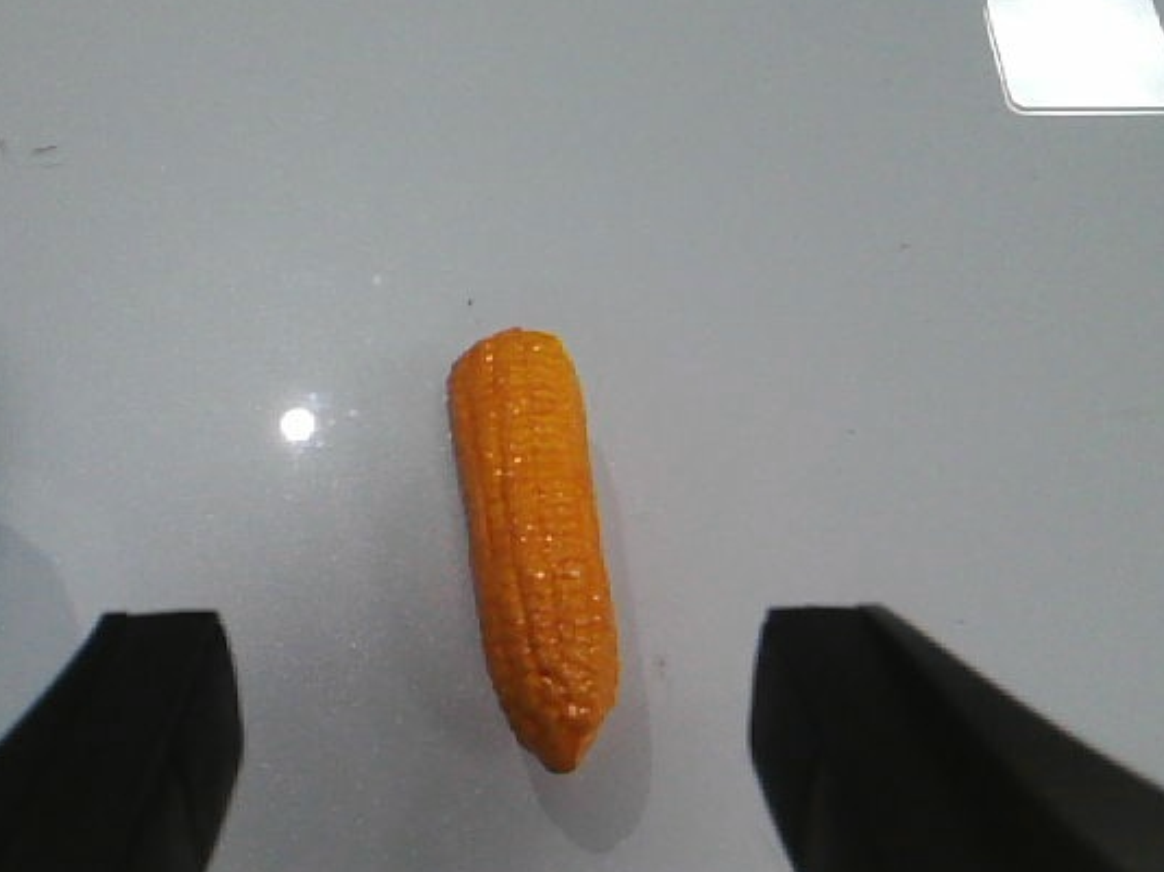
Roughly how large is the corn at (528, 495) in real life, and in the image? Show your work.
Real size ≈ 13.4 cm
Edges: (504, 333), (569, 770)
Size in pixels = √((569 − 504)² + (770 − 333)²) = 442 px
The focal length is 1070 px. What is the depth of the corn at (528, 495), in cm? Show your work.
Depth = focal length × real size ÷ size in pixels = 1070 × 13.4 ÷ 442 = 32.4 cm
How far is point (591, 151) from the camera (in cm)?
43.6
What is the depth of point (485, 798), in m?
0.310
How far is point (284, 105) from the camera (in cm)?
46.1
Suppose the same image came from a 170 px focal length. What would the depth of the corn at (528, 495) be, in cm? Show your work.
Depth = focal length × real size ÷ size in pixels = 170 × 13.4 ÷ 442 = 5.2 cm
